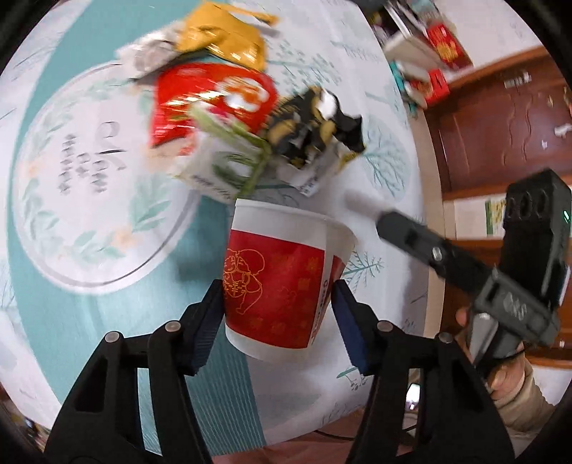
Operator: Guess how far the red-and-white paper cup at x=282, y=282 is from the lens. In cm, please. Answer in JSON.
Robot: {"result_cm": 9.1}
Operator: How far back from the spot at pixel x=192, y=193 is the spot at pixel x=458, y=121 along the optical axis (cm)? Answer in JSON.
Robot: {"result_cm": 114.8}
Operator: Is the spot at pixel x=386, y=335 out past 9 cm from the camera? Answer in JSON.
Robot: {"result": false}
